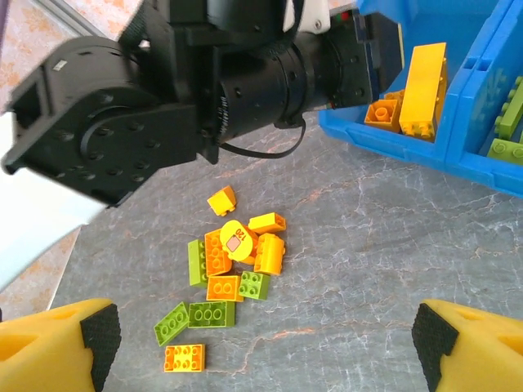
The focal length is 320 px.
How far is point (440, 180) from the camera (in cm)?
35.4
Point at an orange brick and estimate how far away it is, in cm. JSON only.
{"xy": [184, 357], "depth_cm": 42.0}
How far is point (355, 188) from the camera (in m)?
0.403
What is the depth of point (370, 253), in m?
0.364
